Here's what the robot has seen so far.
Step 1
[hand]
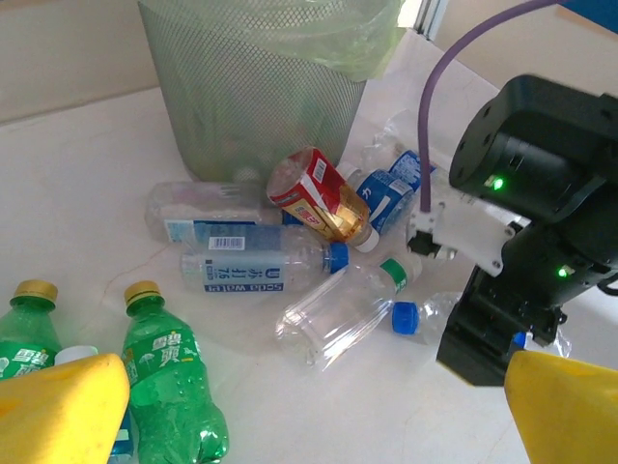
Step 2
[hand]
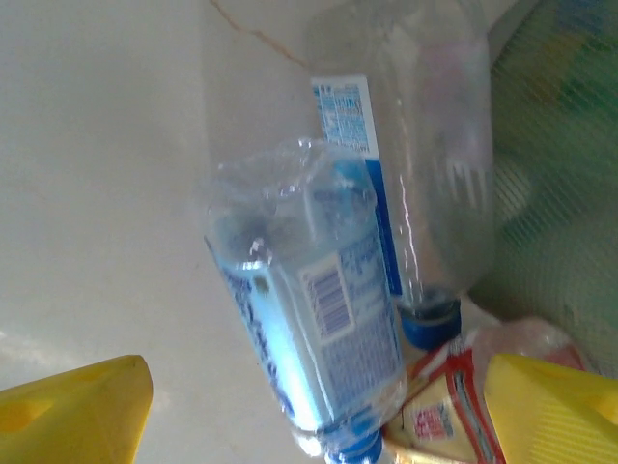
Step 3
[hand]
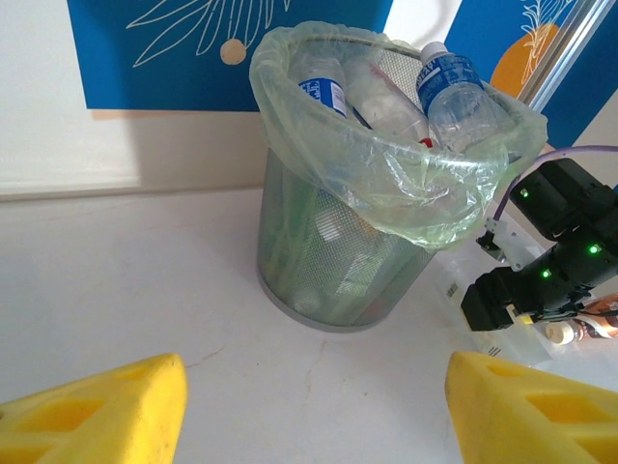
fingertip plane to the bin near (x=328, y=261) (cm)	27
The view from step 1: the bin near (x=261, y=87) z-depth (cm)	32
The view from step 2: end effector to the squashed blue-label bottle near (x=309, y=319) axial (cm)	3
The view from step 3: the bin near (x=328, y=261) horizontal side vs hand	right
